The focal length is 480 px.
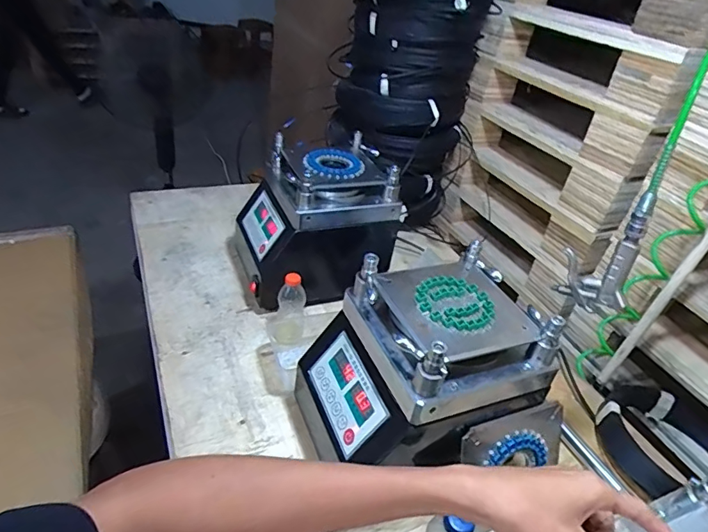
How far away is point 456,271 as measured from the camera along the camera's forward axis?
29.25 inches

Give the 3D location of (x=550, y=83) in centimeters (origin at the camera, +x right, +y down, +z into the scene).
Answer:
(42.8, -39.7, 105.4)

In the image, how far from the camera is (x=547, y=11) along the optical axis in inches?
41.52

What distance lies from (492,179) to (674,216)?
0.635 meters

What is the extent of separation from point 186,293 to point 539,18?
0.975 meters

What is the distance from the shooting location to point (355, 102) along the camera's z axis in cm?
127.2

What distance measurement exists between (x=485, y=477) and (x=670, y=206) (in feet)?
2.389

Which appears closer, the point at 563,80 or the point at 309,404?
the point at 309,404

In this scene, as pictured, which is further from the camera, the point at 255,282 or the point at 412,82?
the point at 412,82

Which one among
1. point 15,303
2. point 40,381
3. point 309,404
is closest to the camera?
point 309,404

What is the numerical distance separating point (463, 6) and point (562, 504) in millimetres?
1002

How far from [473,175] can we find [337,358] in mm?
903

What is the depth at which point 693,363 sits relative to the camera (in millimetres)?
889

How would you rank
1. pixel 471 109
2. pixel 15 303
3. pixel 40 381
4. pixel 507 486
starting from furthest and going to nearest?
pixel 471 109 > pixel 15 303 > pixel 40 381 > pixel 507 486

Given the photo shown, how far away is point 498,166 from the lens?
128.6 centimetres

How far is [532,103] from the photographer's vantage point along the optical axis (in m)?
1.443

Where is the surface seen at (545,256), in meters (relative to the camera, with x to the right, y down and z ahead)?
(0.464, -0.022, 1.174)

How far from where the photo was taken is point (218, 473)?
34.4 centimetres

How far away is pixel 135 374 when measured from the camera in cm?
196.0

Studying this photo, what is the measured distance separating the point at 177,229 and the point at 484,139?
0.860 metres

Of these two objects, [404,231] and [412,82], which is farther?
[404,231]

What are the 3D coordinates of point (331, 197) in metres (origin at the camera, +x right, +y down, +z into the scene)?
(-0.043, -0.130, 0.918)

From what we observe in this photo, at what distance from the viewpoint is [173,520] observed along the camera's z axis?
32.5 cm
